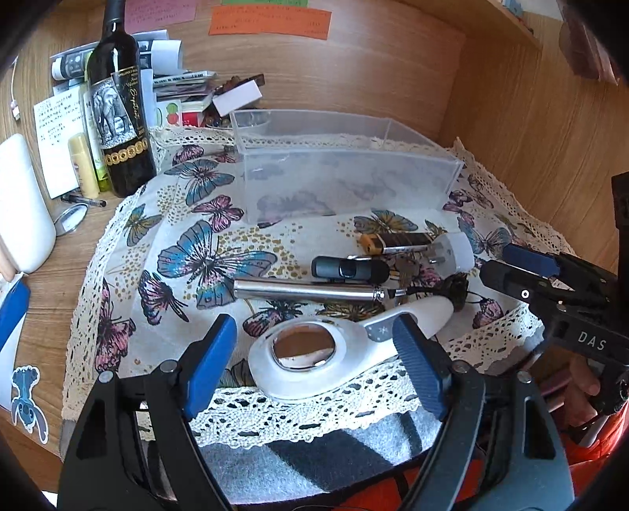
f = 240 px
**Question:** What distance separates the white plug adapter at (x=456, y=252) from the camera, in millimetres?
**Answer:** It's about 183 millimetres away.

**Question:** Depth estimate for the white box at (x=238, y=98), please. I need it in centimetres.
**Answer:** It's roughly 29.6 centimetres from the lens.

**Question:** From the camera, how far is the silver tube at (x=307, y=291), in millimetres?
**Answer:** Somewhere near 161 millimetres.

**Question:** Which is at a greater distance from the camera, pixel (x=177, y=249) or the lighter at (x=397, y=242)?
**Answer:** The lighter at (x=397, y=242) lies farther out.

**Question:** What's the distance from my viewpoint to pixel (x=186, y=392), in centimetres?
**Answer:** Roughly 5.8 centimetres.

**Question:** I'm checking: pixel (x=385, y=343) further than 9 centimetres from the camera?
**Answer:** Yep

